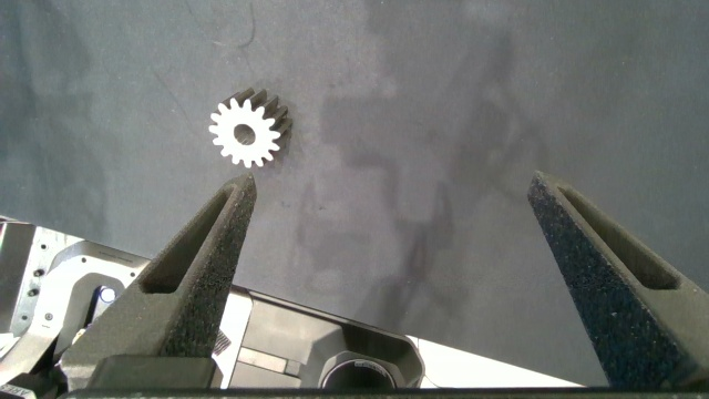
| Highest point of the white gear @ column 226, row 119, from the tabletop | 3.0 cm |
